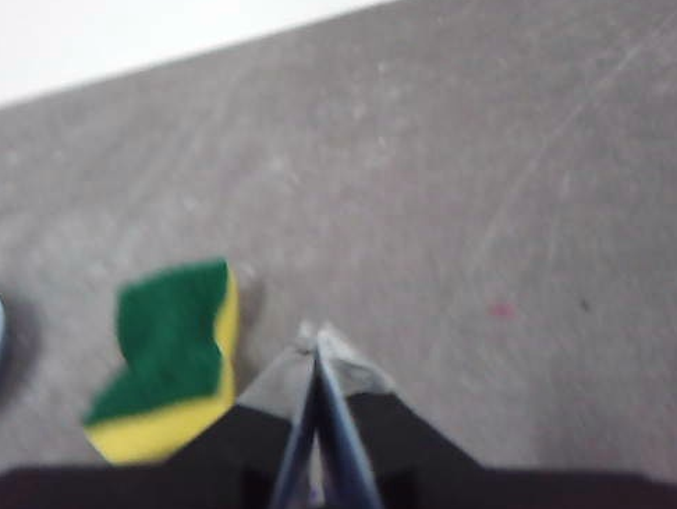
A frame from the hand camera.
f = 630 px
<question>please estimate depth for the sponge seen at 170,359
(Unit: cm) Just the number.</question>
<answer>30.6</answer>
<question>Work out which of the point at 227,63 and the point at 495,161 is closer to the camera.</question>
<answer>point at 495,161</answer>
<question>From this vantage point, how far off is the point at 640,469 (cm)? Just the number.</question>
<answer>23.4</answer>
